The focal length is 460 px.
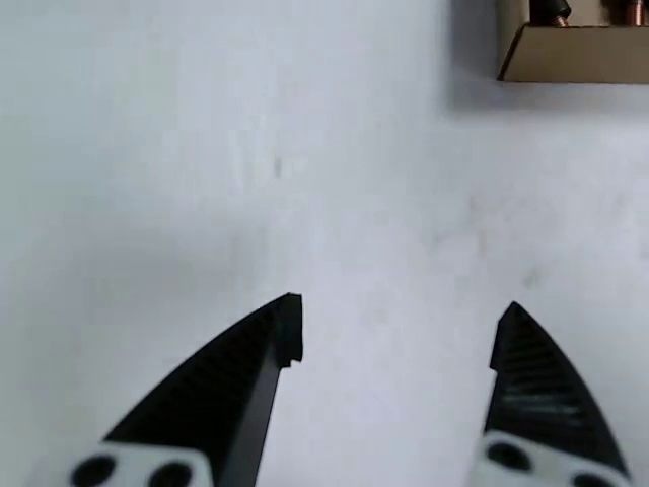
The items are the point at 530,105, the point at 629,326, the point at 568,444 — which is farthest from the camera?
the point at 530,105

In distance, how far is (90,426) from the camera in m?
0.257

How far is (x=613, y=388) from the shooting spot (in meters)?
0.231

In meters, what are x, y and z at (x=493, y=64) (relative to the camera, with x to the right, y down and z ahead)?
(0.103, -0.110, 0.283)

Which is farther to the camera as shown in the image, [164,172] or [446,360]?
[164,172]

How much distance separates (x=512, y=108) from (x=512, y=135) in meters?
0.018

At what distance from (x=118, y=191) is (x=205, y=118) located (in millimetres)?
73

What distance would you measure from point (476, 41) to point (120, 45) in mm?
240

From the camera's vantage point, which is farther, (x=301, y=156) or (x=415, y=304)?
(x=301, y=156)

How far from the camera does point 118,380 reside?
0.261 m

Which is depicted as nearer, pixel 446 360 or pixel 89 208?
pixel 446 360

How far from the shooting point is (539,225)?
0.837ft

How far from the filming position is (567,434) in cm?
8.0

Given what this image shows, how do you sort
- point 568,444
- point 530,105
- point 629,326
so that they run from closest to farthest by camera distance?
point 568,444
point 629,326
point 530,105

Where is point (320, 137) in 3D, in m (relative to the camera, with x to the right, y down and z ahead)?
(-0.003, -0.066, 0.285)

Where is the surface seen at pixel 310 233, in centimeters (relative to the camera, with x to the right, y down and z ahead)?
(-0.8, -0.6, 27.0)

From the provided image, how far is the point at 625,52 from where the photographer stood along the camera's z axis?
23.9 cm

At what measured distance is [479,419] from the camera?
23.5cm

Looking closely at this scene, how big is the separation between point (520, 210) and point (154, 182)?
0.222 metres

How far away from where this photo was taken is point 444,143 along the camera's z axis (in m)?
0.274

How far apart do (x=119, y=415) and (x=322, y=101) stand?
220 mm

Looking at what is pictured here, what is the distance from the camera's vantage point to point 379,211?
0.268 metres

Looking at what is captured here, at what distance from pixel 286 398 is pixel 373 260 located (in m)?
0.090
